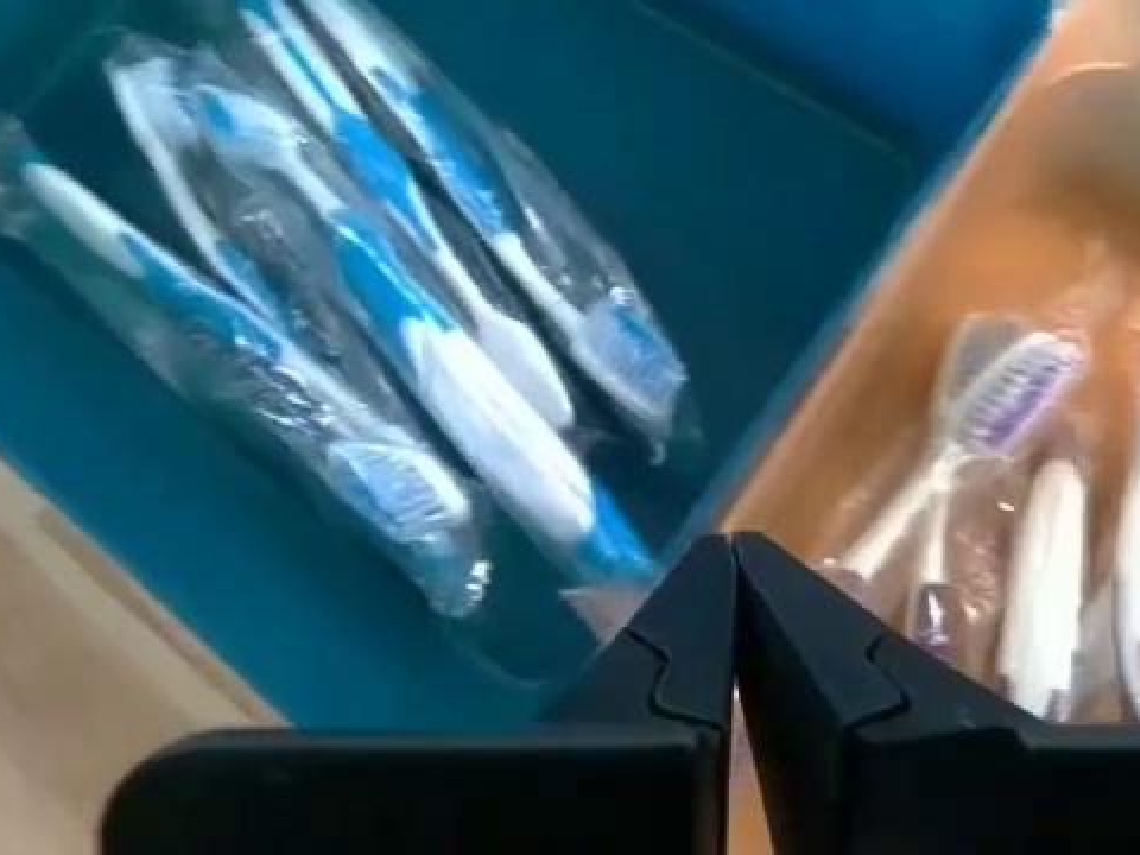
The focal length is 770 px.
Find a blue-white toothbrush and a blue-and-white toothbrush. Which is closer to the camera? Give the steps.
Blue-white toothbrush: pixel (518, 454), depth ~ 17.5 cm
Blue-and-white toothbrush: pixel (535, 229), depth ~ 19.7 cm
Depths: 17.5 < 19.7
Closer to the camera: blue-white toothbrush
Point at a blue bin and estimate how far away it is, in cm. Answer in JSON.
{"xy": [744, 155], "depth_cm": 20.1}
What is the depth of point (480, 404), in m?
0.18
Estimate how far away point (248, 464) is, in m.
0.20
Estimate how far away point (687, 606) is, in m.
0.08
